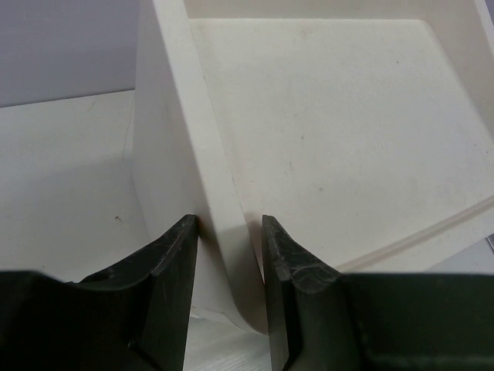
the white drawer box at 324,139 depth along approach from the gripper tips = 5.9 centimetres
the white drawer box at 324,139 L/R of the gripper = right
